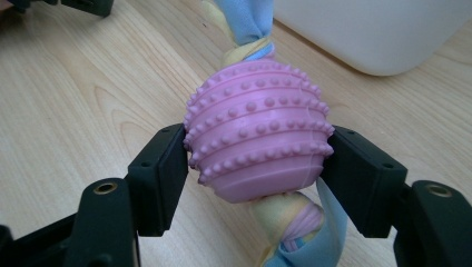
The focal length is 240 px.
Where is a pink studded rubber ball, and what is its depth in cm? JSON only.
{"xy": [257, 127], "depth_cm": 7.4}
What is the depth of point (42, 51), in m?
0.220
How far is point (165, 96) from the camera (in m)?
0.190
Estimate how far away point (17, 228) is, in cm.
16.0
